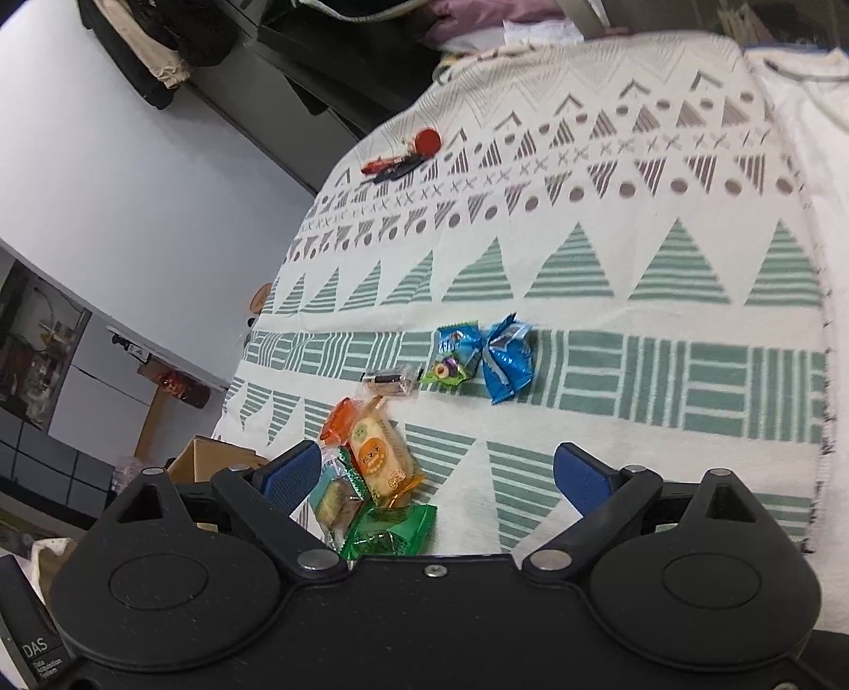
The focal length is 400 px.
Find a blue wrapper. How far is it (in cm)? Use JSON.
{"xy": [508, 365], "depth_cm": 25.1}
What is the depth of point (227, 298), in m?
1.39
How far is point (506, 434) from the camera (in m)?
0.26
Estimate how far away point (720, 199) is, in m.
0.22
